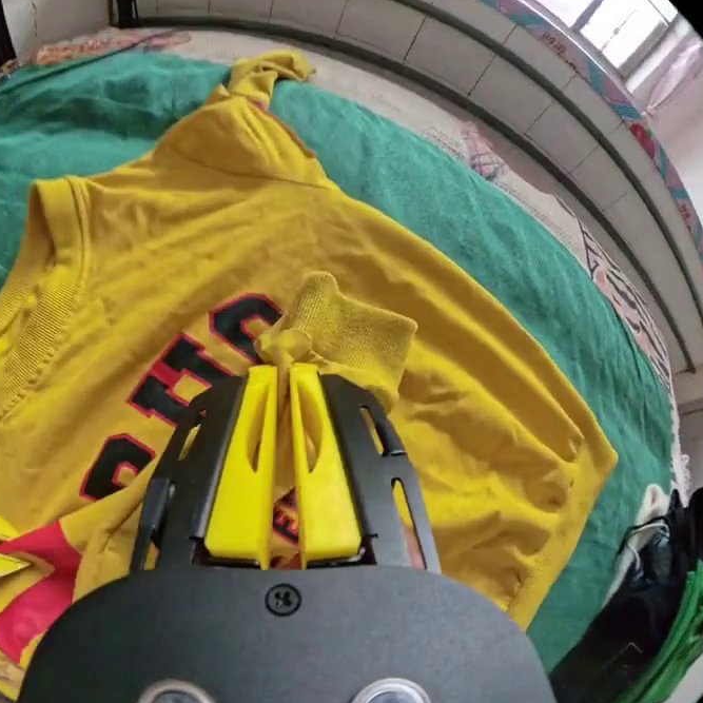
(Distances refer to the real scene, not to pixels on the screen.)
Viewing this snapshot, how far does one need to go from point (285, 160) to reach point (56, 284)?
30.0cm

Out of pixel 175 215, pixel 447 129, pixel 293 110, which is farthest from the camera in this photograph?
pixel 447 129

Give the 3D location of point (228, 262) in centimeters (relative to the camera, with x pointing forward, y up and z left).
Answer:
(27.7, 9.2, 12.2)

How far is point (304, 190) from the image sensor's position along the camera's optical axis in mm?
327

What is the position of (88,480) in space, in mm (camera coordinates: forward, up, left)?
(181, -115, 234)

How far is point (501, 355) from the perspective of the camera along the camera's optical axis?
36.3 centimetres

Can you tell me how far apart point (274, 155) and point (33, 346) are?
0.349 meters

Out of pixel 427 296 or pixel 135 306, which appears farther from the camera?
pixel 427 296

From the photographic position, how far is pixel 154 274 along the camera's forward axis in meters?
0.253

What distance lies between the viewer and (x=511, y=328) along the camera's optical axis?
0.380 meters

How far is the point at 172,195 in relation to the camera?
271mm

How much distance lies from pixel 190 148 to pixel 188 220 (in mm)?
111

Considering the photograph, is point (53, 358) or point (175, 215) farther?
point (175, 215)

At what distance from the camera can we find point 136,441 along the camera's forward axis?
0.686ft

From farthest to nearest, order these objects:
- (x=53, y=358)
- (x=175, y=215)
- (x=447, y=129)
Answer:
(x=447, y=129), (x=175, y=215), (x=53, y=358)

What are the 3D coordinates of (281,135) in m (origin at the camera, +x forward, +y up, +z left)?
(0.320, 0.279, 0.076)

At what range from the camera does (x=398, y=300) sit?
340 millimetres

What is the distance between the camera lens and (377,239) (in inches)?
13.49

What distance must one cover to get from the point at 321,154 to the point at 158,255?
0.291 m

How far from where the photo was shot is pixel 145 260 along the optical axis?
0.835 ft

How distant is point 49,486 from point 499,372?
518 mm

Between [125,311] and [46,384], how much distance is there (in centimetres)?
11.0

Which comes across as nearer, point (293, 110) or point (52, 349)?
point (52, 349)
